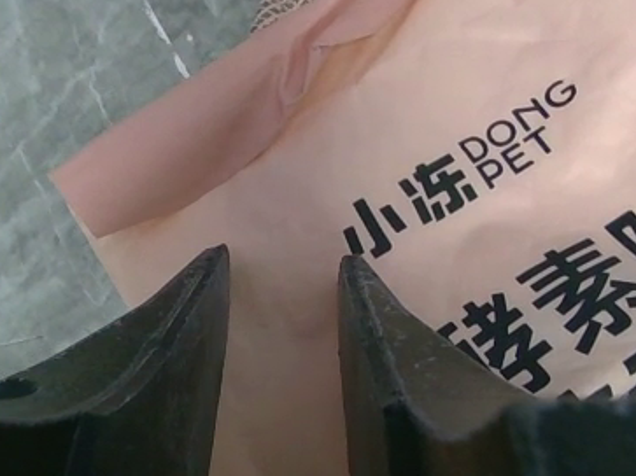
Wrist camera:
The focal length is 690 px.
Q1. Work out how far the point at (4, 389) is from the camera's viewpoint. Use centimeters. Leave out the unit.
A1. 7.5

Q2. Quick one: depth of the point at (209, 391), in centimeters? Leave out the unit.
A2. 11.6

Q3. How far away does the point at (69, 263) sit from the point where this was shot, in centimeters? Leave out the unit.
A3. 25.5

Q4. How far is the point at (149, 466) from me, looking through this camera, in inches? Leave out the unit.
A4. 3.0

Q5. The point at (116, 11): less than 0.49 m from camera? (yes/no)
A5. yes

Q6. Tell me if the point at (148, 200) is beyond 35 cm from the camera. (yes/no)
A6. no

